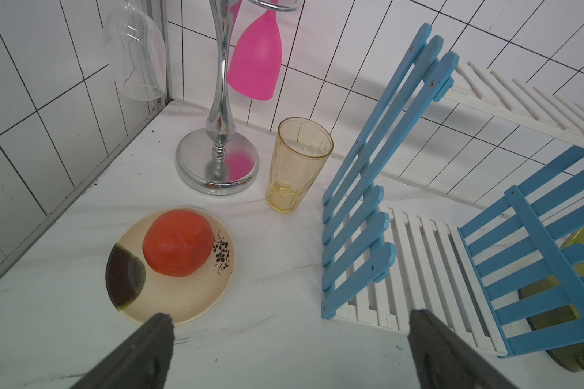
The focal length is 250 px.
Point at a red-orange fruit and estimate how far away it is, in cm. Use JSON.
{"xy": [177, 242], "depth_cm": 28.1}
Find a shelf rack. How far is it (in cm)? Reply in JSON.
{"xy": [402, 94], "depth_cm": 27.5}
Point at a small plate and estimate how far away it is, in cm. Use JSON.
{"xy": [185, 299], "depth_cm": 30.2}
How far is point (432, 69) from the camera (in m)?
0.24
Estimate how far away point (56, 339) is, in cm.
25.4
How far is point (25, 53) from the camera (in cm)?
28.8
